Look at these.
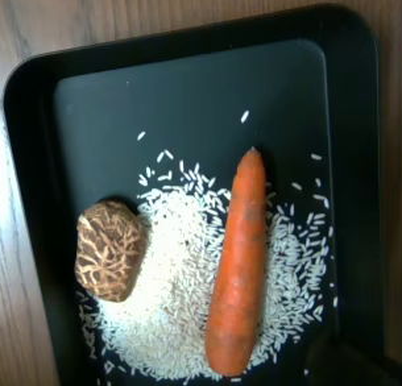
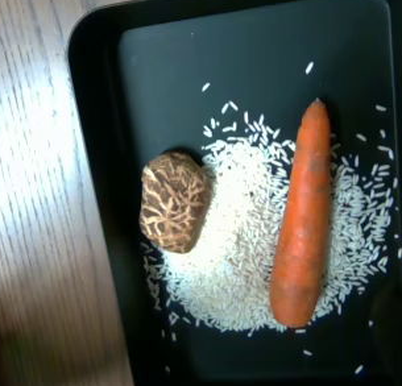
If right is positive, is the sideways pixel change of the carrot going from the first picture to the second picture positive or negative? positive
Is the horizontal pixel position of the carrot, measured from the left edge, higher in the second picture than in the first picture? yes
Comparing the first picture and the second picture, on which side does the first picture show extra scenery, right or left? right
